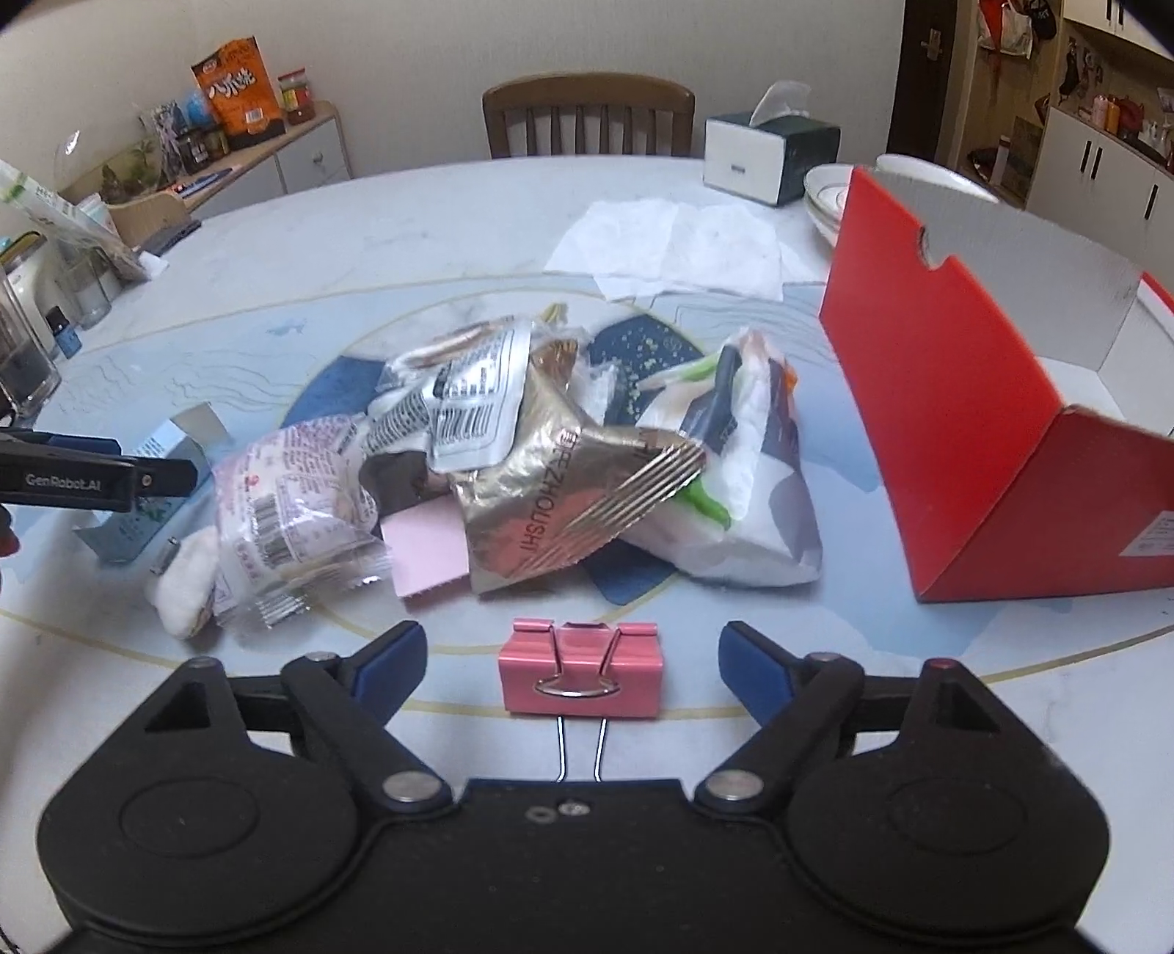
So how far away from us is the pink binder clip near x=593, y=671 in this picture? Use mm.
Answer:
157 millimetres
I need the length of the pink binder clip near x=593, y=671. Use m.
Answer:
0.049 metres
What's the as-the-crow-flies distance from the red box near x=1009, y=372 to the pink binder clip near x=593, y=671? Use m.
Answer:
0.163 metres
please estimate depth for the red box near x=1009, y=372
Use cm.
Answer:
12.9 centimetres
